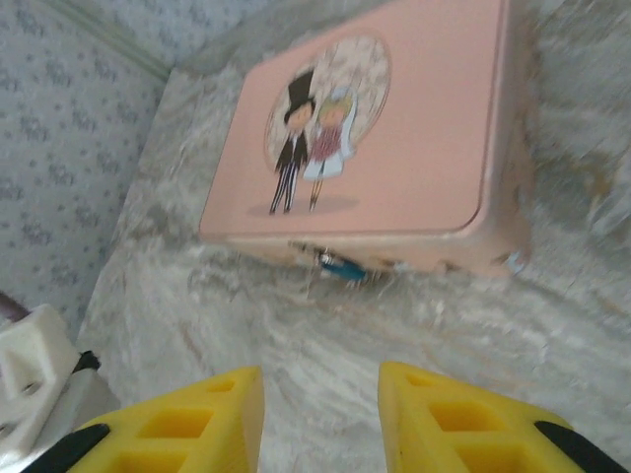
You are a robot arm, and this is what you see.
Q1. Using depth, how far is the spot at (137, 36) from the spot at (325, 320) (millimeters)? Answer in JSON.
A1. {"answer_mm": 737}

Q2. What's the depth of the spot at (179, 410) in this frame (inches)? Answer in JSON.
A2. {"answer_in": 2.8}

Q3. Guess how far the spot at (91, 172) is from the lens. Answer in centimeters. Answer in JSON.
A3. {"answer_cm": 73.8}

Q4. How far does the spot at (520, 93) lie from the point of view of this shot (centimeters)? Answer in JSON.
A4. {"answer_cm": 21.4}

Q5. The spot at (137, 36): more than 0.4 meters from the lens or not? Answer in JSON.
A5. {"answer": true}

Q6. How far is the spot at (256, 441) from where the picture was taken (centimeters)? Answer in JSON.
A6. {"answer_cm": 8.7}

